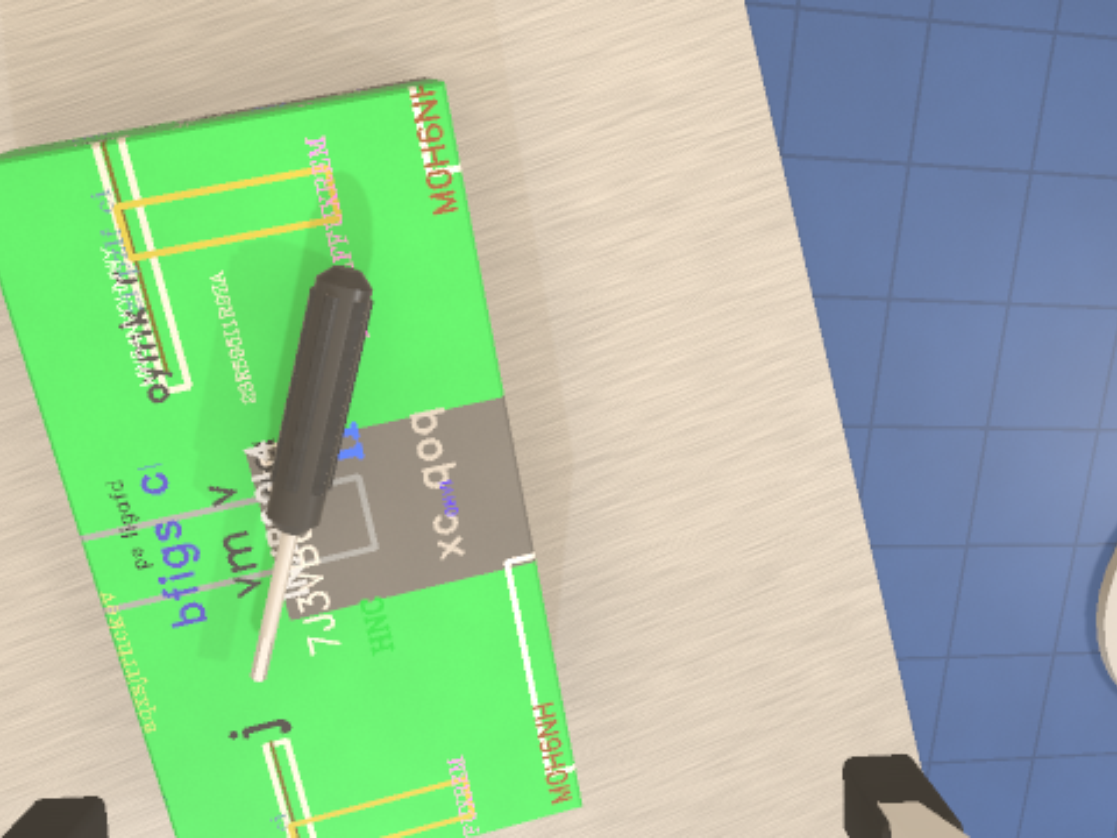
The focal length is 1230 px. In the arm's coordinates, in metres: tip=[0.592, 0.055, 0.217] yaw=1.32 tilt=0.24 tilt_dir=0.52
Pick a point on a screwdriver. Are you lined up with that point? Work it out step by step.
Screwdriver: pixel (312, 427)
Where the gripper would land: (402, 476)
Gap right in the image: about -0.018 m
Gap up in the image: about 0.016 m
Image right, in the arm's axes = (cos(yaw), sin(yaw)) = (cos(1.32), sin(1.32)) = (0.248, 0.969)
Image up, in the arm's axes = (-sin(yaw), cos(yaw)) = (-0.969, 0.248)
Move = gap right * image right + gap up * image up = -0.018 * (0.248, 0.969) + 0.016 * (-0.969, 0.248) = (-0.020, -0.013) m
Goal = tip + move = (0.592, 0.055) + (-0.020, -0.013) = (0.572, 0.042) m
Distance to move = sqrt((-0.020)^2 + (-0.013)^2) = 0.024 m
Lined up (within 0.02 m)? 0.024 >= 0.02, so no
